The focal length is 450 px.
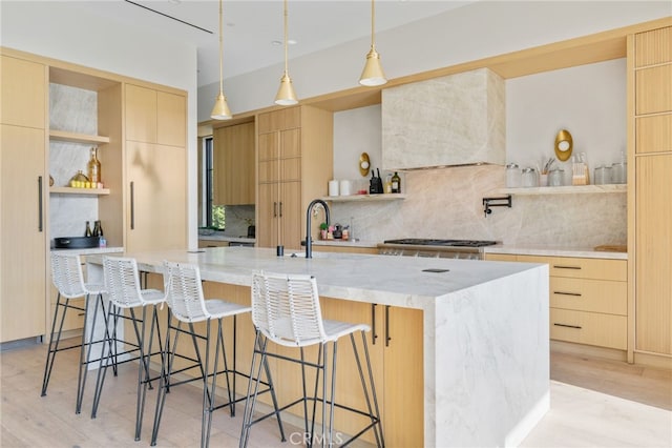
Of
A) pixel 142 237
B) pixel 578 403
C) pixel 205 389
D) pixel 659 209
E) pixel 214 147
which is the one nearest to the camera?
pixel 205 389

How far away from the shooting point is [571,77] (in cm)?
420

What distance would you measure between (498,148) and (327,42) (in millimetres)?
2308

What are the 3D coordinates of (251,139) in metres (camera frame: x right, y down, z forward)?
(-1.23, -1.23, 6.62)

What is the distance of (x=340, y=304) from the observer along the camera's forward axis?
229 cm

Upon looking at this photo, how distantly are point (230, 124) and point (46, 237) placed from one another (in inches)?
128

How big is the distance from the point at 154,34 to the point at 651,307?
5452mm

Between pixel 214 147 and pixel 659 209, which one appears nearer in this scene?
pixel 659 209

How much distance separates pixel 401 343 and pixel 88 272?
256 centimetres

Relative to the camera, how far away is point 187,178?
5473mm

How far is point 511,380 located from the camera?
2.18 meters

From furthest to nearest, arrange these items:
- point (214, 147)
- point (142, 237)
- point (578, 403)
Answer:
point (214, 147) > point (142, 237) > point (578, 403)

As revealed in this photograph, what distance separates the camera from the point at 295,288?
1776 mm

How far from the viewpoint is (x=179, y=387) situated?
311 centimetres

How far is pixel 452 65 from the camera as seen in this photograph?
4387 millimetres

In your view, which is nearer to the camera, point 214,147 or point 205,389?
point 205,389

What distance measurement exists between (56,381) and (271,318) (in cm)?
230

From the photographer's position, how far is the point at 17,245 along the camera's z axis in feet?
13.3

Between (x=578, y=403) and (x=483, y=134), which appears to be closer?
(x=578, y=403)

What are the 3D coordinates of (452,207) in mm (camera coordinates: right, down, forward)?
(1256, -176, 4922)

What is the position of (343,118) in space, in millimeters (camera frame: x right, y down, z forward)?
(103, -1374, 5918)

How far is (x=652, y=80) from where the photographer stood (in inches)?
133

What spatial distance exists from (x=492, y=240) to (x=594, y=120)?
1.43 meters
